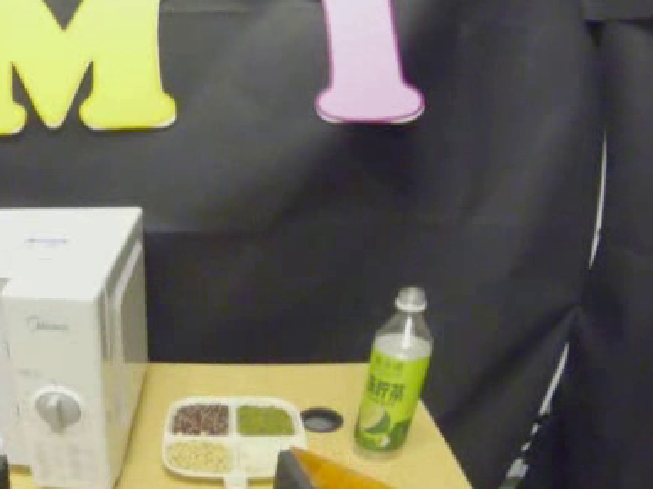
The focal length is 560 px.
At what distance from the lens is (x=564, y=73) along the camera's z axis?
0.82m

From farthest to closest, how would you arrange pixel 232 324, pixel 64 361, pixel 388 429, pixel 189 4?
pixel 232 324, pixel 189 4, pixel 388 429, pixel 64 361

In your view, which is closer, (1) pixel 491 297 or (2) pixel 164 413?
(2) pixel 164 413

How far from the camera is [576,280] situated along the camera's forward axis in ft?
3.00

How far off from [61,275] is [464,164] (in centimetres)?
64.2

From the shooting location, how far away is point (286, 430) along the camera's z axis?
601 millimetres

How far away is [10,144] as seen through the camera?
2.331 ft

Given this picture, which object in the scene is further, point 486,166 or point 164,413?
point 486,166

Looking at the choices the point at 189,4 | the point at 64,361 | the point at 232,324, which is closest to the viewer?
the point at 64,361

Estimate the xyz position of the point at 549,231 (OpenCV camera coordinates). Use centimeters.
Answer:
(39.5, -2.4, 88.4)

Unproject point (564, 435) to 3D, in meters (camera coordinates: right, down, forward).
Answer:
(0.474, 0.375, 0.875)

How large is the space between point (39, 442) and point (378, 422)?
340 millimetres

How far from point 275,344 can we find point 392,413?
0.36m

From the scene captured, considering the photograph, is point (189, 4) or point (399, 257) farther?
point (399, 257)

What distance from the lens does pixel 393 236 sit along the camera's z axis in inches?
33.49

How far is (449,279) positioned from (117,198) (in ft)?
1.81

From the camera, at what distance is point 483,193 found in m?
0.85

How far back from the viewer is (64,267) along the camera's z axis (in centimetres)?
44.6

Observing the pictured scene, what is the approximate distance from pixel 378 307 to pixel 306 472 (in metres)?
0.75

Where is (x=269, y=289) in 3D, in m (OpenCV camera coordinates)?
(-0.088, 0.078, 0.837)

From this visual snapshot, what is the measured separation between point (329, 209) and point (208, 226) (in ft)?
0.61

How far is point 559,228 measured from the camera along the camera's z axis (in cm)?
88.3

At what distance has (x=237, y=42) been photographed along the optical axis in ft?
2.46
